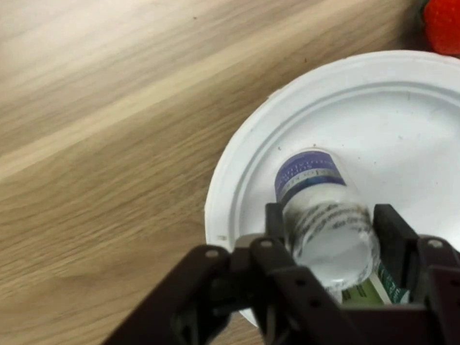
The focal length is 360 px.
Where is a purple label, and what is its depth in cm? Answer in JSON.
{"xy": [309, 169], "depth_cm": 18.6}
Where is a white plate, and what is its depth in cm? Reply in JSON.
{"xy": [430, 129], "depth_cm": 22.2}
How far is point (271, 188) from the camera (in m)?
0.232
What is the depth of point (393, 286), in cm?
21.8
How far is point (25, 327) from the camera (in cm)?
26.9
